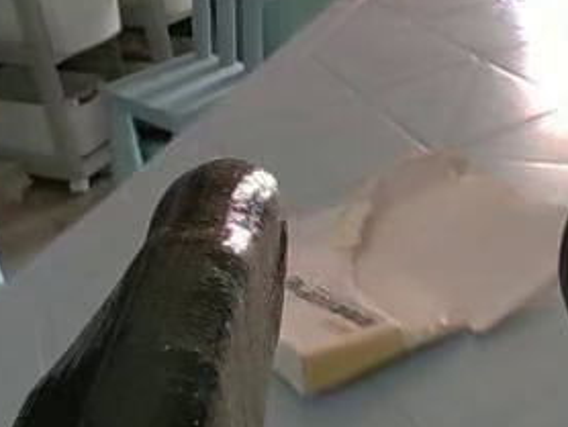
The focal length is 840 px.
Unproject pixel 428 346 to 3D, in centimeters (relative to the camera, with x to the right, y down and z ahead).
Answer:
(5.7, 5.2, 32.8)

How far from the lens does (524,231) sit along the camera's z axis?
1.246ft

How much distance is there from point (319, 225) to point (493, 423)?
0.495ft

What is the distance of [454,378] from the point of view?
0.309 m

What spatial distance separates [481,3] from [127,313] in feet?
2.425

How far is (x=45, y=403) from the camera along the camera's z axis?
0.232 ft

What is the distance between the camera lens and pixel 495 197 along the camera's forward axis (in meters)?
0.411

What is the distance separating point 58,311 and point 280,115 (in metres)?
0.228

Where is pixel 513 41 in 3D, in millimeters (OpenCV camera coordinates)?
(184, -137, 641)

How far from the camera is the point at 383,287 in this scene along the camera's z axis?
35.9cm

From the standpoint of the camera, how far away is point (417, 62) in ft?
2.055

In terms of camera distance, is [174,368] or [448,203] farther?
[448,203]

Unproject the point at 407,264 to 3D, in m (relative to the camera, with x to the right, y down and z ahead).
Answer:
(0.056, 0.022, 0.371)

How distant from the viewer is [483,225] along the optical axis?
38.7 centimetres

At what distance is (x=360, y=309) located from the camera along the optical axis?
1.123 feet

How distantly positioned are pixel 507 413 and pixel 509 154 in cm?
21.2

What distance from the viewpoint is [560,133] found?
1.584ft

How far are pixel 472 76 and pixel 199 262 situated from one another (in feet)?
1.748

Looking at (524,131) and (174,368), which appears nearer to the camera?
(174,368)

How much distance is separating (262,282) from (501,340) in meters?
0.260
